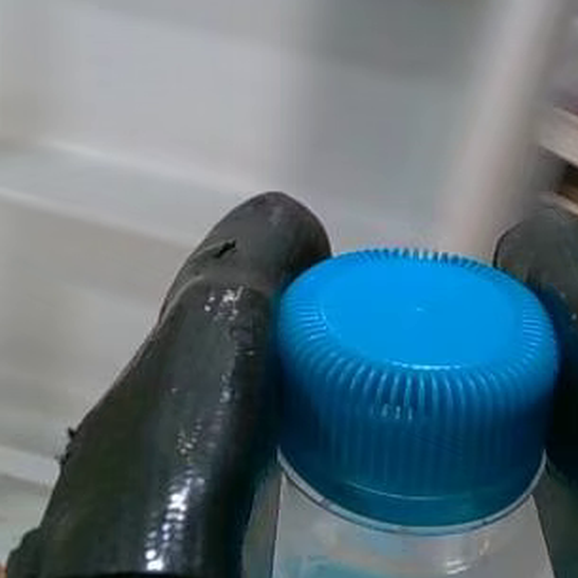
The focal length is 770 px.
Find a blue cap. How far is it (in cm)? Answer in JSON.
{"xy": [419, 355], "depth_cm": 7.0}
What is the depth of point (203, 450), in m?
0.057
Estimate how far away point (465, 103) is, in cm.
46.1
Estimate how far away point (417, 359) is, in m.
0.069
